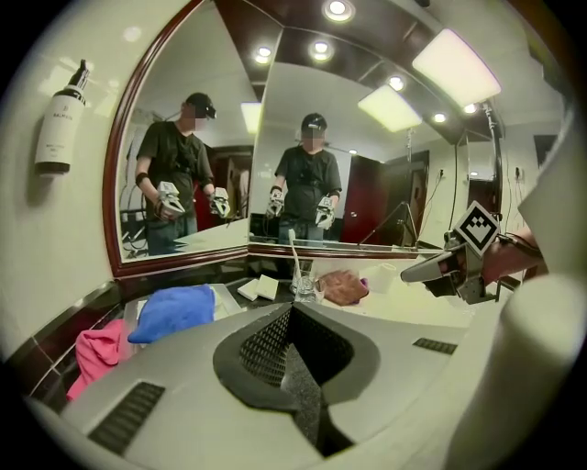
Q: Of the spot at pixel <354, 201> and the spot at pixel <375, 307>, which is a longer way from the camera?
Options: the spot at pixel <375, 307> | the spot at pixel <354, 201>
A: the spot at pixel <354, 201>
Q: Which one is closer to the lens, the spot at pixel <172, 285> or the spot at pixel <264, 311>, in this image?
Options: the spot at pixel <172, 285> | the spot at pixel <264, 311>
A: the spot at pixel <264, 311>
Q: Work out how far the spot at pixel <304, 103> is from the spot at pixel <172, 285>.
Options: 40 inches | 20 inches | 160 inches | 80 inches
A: 80 inches
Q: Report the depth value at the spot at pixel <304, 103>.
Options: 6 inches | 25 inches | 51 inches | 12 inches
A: 51 inches
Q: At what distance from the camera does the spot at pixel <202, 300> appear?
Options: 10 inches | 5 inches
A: 10 inches
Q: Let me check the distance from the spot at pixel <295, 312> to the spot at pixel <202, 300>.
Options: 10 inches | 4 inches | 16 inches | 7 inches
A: 10 inches
